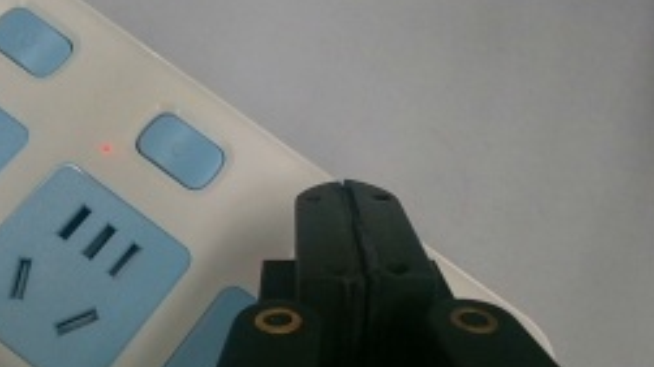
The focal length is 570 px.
**Question:** Give me the width of the small blue switch @ (22, 35), please.
**Answer:** 1.1 centimetres.

